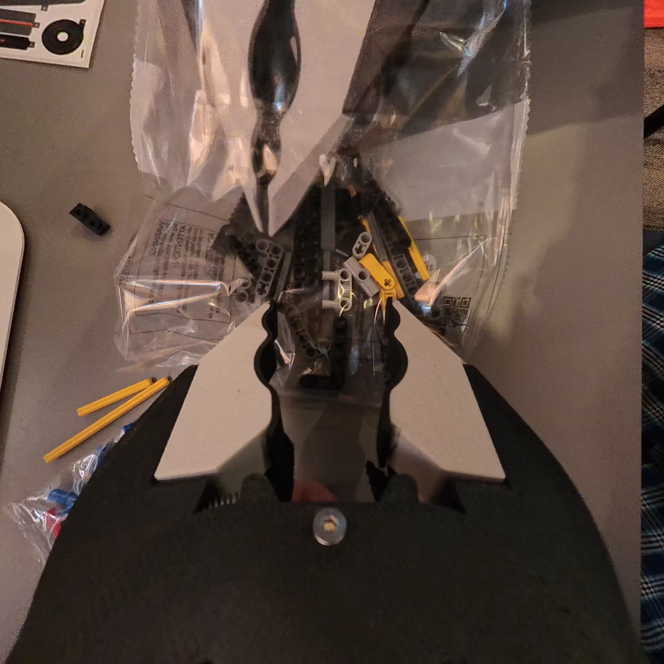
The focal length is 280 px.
Question: What's the depth of the surface at x=265, y=466 in this frame, in inches? A rough figure will do.
Answer: 3

Question: How far away from the viewer does the surface at x=219, y=5 sit, in inches? A rough figure will do.
Answer: 4

Question: In this picture, how far from the camera is the surface at x=584, y=335, in inches? A rough figure will do.
Answer: 6

Question: Please tell me the depth of the surface at x=231, y=397 as seen from the camera. Answer in inches. A rough figure will do.
Answer: 3

Question: So which is further, the surface at x=286, y=590 or the surface at x=77, y=462?
Answer: surface at x=77, y=462

Question: How much distance separates the camera from the surface at x=412, y=375, in inches? A rough figure will do.
Answer: 3

